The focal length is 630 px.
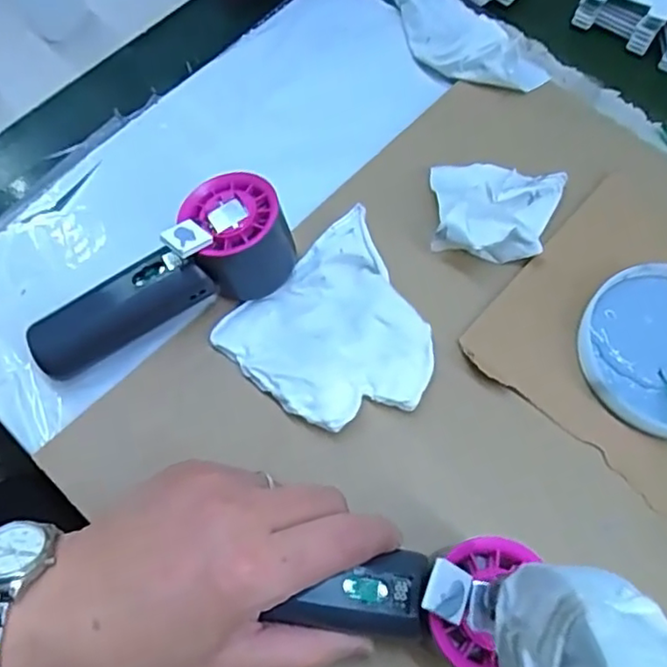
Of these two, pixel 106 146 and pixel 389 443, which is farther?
pixel 106 146

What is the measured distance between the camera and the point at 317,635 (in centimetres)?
27.0

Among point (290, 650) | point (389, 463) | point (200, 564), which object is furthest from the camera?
point (389, 463)

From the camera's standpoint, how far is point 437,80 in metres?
0.454

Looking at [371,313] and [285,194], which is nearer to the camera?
[371,313]

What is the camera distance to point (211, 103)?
449mm

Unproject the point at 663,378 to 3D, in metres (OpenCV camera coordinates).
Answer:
(0.185, 0.025, 0.355)

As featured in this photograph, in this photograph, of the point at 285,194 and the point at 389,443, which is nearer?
the point at 389,443

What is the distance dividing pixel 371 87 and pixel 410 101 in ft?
0.099

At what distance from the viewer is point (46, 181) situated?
16.52 inches

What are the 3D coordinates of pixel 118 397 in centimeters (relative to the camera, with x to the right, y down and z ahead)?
(-12.0, 3.6, 35.4)

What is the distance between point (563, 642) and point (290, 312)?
0.233m

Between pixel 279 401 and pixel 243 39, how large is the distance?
28.8 centimetres

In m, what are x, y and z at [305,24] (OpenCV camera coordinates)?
(-0.022, -0.236, 0.482)

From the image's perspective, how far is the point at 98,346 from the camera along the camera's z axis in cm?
35.2

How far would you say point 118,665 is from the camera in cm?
23.2

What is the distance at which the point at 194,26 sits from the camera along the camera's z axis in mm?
473

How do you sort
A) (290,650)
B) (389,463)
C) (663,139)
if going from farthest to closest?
(663,139)
(389,463)
(290,650)

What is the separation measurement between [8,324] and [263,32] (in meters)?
0.280

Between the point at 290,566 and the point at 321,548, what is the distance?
1.5cm

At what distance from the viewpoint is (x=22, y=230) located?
40.6cm

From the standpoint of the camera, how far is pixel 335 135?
455mm

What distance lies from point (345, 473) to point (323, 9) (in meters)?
0.353
